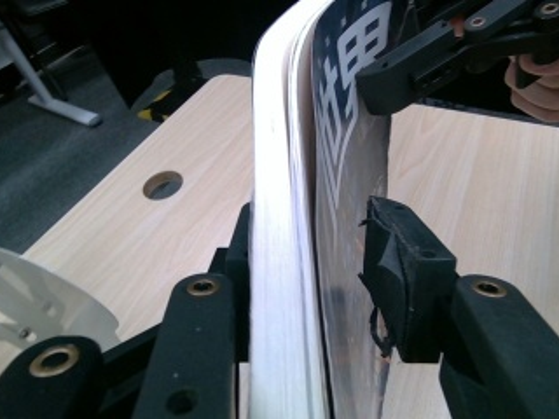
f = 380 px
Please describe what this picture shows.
A black gripper holds a thick paperbound volume upright above a light wood-grain table, while part of another black mechanical hand is visible at the upper right.
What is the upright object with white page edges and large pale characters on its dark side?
A book or magazine.
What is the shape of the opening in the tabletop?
The opening in the tabletop is round.
Quick one: depth of the magazine seen at <287, 217>? In cm, please. A rough figure will do.
8 cm from the camera.
Say which is more distant from the camera: pixel <376, 60> or pixel <476, 383>.
Pixel <376, 60> lies farther out.
How far does pixel <383, 257> lie from the point of view of this shot? In cm, please. A rough figure will do.
The depth is 9 cm.
